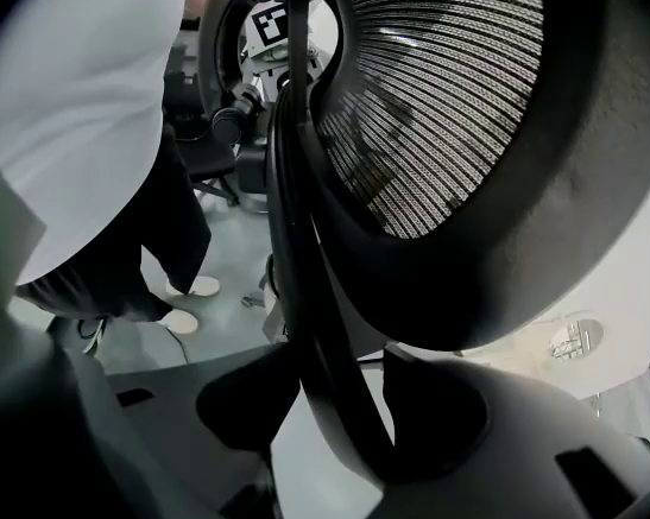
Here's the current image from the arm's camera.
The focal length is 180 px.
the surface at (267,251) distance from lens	112 centimetres
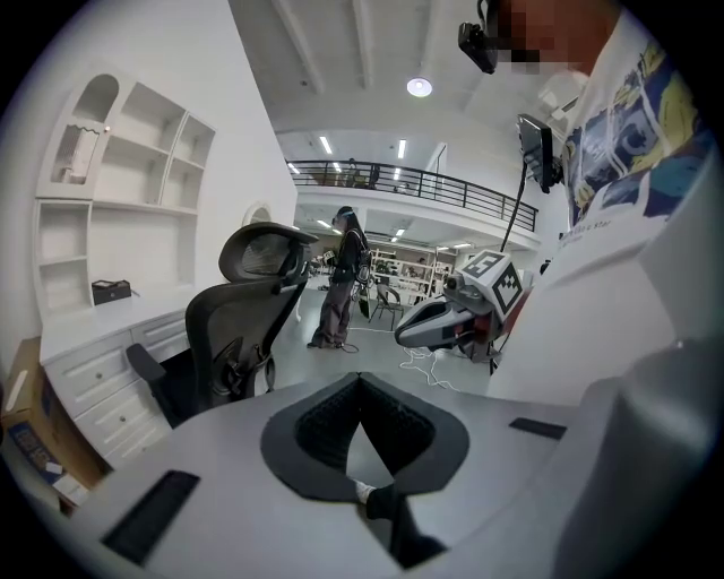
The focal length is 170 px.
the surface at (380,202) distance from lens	387 centimetres
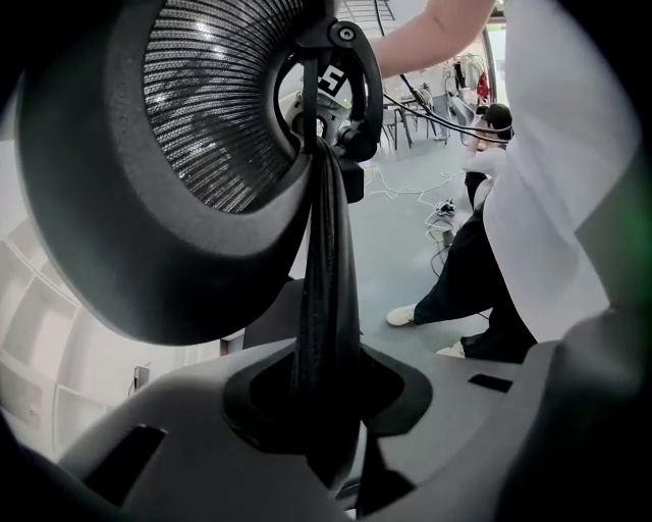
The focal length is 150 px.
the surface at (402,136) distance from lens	181 centimetres
